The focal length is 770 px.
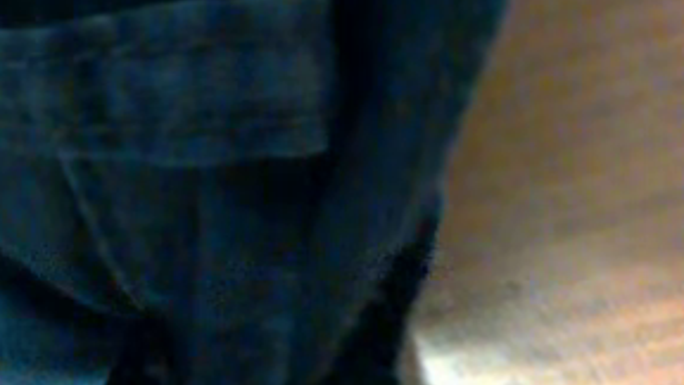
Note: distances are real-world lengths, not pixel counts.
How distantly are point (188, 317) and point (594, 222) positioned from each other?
0.05 meters

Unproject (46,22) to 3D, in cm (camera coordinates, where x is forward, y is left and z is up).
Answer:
(7.9, 3.2, 1.8)

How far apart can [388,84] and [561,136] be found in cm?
2.3

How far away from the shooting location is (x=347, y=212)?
0.284ft

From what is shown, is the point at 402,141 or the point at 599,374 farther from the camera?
the point at 599,374

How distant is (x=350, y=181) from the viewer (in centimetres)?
8.6

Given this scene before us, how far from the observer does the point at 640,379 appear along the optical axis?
107 mm

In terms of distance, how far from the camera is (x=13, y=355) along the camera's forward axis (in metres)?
0.10

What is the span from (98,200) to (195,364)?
0.02 meters

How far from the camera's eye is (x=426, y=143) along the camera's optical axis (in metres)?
0.08

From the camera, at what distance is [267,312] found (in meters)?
0.09

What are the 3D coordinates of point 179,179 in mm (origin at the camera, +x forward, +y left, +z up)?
(87, 19, 1)

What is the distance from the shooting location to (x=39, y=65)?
0.258 ft

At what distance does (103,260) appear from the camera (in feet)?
0.30

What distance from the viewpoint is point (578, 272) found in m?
0.10

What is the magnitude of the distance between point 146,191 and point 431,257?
0.04m

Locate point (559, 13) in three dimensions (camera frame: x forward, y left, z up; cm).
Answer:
(8.7, -2.3, 2.0)

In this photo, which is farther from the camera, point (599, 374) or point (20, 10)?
point (599, 374)
